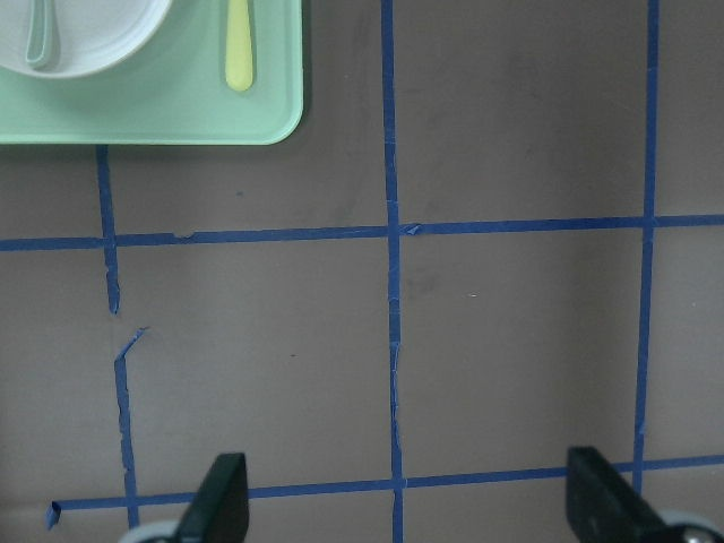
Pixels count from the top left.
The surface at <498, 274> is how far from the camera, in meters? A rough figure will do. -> 0.48 m
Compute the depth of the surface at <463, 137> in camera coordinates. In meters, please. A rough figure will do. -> 0.46 m
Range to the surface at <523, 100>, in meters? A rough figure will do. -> 0.46 m
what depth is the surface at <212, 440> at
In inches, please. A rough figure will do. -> 19 in
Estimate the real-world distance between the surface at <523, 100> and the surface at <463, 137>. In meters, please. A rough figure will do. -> 0.06 m
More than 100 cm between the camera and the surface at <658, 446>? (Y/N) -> N
